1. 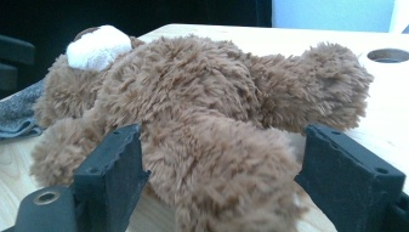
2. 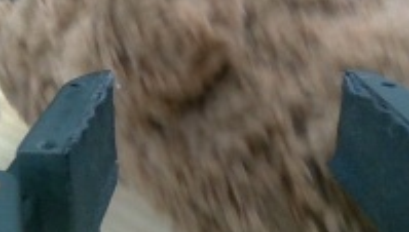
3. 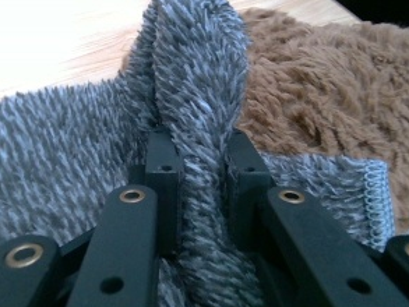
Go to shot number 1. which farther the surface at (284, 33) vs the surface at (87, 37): the surface at (284, 33)
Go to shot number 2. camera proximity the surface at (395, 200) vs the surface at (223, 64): the surface at (395, 200)
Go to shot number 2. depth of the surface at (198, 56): 13.1cm
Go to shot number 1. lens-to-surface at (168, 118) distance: 17.4cm
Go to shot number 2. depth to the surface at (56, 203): 7.4cm
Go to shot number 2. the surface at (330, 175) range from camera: 11.7cm
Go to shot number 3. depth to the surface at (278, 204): 7.6cm
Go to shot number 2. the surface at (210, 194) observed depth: 14.2cm
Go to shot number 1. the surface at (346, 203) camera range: 7.7cm
